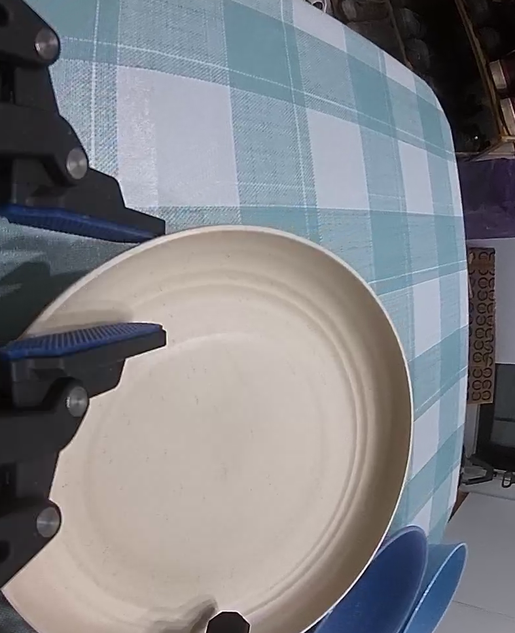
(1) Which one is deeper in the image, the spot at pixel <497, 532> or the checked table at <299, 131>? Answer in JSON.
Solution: {"value": "spot at pixel <497, 532>"}
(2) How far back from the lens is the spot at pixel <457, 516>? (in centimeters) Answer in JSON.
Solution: {"value_cm": 165.8}
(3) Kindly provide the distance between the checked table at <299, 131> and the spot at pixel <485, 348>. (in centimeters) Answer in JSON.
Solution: {"value_cm": 109.0}
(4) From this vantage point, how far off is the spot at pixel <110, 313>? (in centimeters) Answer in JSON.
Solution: {"value_cm": 13.1}
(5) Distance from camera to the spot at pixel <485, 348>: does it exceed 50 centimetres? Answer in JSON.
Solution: {"value": true}
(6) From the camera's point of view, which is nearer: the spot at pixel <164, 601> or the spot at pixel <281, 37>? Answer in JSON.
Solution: {"value": "spot at pixel <164, 601>"}
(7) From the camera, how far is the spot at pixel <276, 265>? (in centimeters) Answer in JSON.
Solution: {"value_cm": 15.8}
